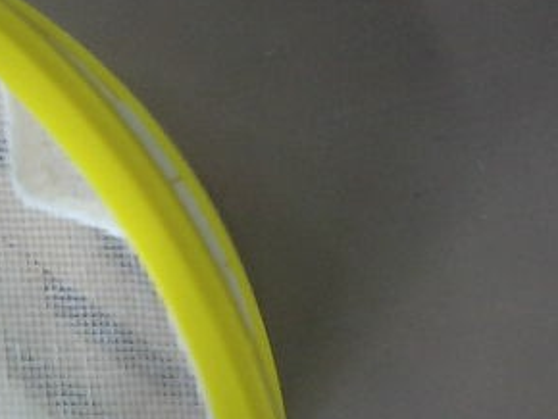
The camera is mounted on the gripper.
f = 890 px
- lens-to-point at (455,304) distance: 25 cm
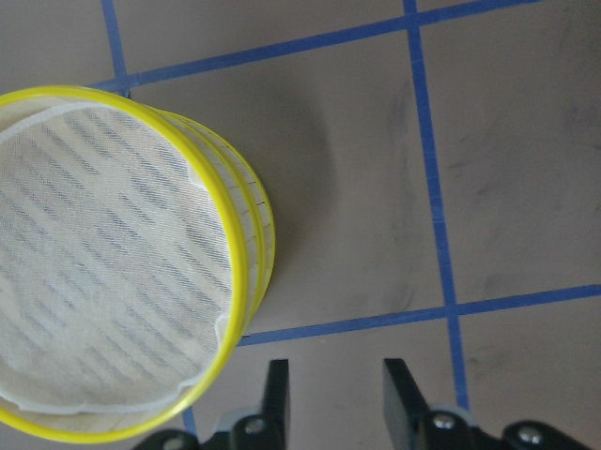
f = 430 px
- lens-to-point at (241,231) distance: 25 cm
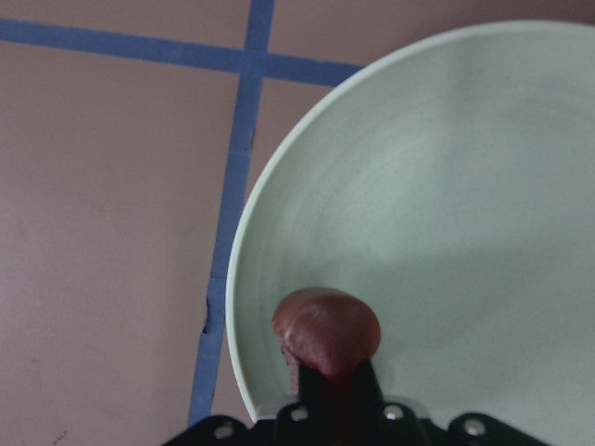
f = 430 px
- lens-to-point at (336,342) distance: 14 cm
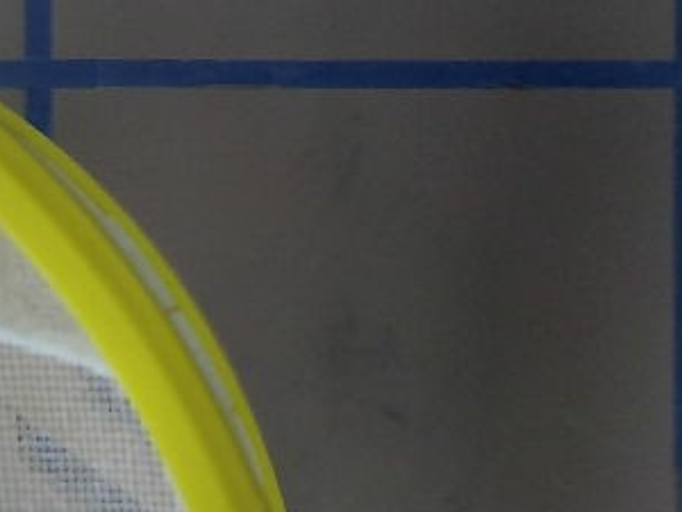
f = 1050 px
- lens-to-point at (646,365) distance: 40 cm
